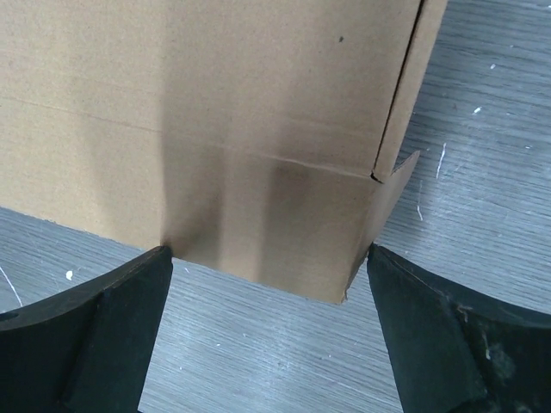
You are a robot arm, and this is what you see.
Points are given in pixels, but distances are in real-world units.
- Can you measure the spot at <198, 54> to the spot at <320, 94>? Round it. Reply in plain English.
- Measured in 3D, the distance from the spot at <198, 54> to the spot at <320, 94> is 4 cm.
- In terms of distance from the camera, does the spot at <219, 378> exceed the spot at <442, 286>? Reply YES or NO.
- YES
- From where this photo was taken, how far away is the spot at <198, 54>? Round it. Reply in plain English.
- The spot at <198, 54> has a depth from the camera of 11 cm.
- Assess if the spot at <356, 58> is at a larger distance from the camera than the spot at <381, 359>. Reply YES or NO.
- NO
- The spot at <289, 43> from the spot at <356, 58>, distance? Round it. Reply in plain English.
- A string stretched from the spot at <289, 43> to the spot at <356, 58> would measure 2 cm.
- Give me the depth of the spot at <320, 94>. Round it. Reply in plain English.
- Seen from the camera, the spot at <320, 94> lies at a depth of 10 cm.
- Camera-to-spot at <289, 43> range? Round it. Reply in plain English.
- The distance between the lens and the spot at <289, 43> is 10 cm.
